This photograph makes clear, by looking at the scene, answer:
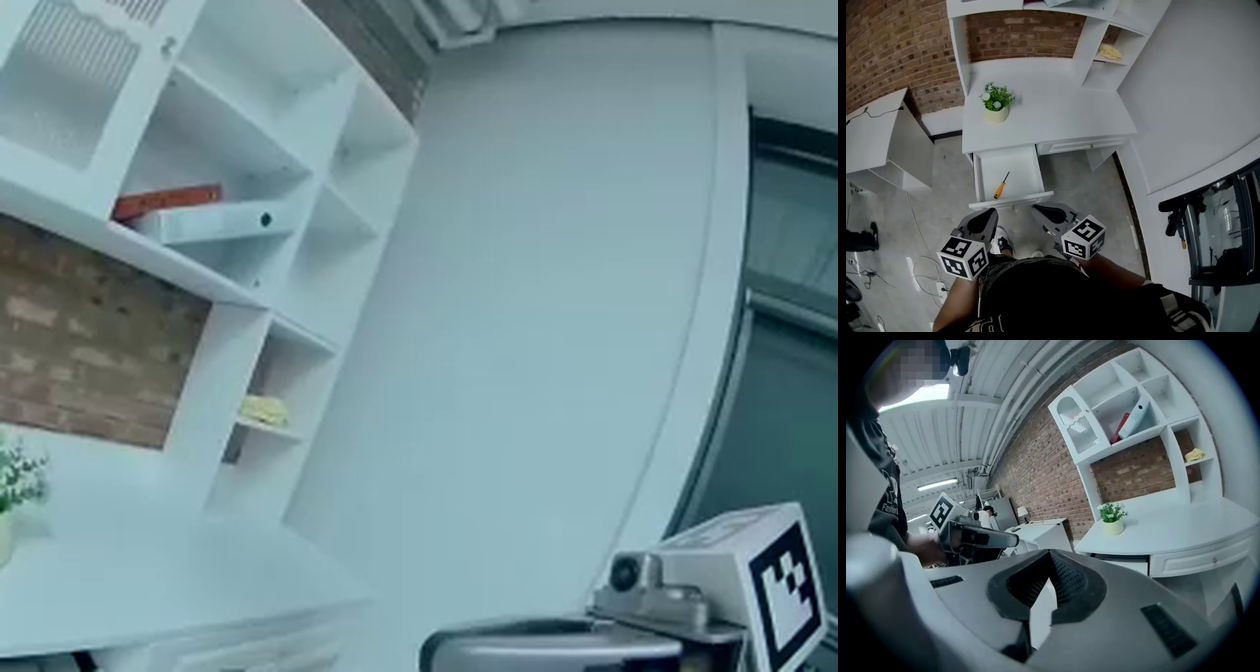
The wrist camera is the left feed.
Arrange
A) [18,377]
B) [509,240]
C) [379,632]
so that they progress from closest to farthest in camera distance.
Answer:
1. [18,377]
2. [379,632]
3. [509,240]

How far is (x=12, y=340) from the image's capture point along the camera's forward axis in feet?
2.162

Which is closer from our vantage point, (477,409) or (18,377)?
(18,377)

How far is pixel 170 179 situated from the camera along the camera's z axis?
90.1 cm

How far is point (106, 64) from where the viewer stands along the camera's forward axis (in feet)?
1.797

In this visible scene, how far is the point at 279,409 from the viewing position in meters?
1.007

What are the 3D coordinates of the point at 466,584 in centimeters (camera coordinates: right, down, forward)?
(16.4, 63.5, 107.2)

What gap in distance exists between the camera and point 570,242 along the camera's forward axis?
133.2 centimetres

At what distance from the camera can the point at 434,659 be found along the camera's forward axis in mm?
149

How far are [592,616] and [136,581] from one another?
1.932 feet

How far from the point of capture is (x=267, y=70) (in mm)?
1074

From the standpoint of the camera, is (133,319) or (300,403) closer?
(133,319)

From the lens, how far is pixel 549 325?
1.264 m

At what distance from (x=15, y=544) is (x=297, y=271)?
0.999 m

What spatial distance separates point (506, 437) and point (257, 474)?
0.690 m

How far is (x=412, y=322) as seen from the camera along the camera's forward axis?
1.431m

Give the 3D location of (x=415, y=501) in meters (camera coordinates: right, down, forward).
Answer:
(0.007, 0.461, 1.209)

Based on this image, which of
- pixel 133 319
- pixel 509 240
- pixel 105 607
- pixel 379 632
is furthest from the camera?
pixel 509 240

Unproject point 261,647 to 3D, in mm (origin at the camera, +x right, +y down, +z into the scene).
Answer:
(-227, 517, 569)

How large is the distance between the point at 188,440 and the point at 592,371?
1.031 m

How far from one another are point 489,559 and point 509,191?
108.4 centimetres

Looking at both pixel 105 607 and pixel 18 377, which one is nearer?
pixel 105 607

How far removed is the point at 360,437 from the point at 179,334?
0.640 meters
